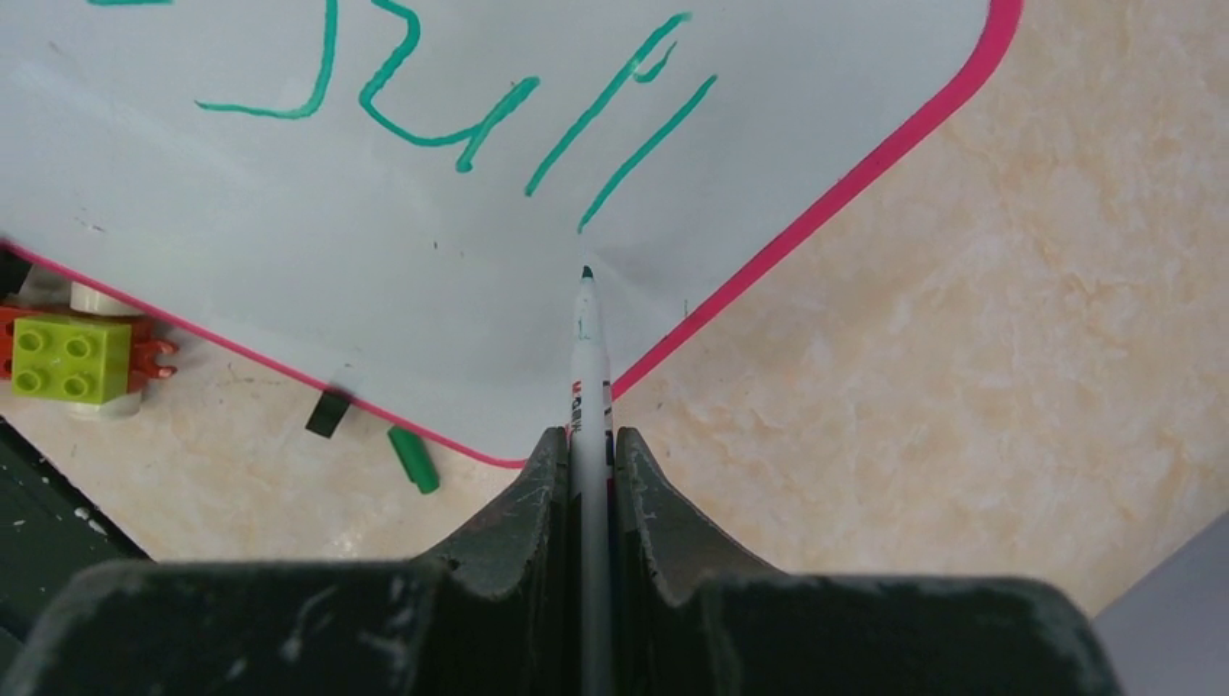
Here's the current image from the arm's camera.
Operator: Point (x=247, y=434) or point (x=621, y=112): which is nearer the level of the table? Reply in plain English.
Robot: It's point (x=247, y=434).
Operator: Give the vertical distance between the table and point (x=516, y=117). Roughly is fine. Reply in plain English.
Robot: It's 17 cm up.
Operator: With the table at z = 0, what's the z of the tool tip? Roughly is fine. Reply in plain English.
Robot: I'd estimate 19 cm.
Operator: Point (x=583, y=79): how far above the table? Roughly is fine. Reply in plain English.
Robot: Its height is 18 cm.
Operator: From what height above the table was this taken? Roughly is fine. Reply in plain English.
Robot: It's 33 cm up.
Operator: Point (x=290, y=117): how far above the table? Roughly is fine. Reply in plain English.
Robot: Its height is 13 cm.
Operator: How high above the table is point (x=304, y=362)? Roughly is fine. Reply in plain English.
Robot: It's 4 cm up.
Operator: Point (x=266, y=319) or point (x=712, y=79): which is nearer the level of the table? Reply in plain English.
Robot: It's point (x=266, y=319).
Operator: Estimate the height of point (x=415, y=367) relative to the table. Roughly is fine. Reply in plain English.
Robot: Its height is 6 cm.
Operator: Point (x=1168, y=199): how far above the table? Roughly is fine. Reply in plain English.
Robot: It's 0 cm up.
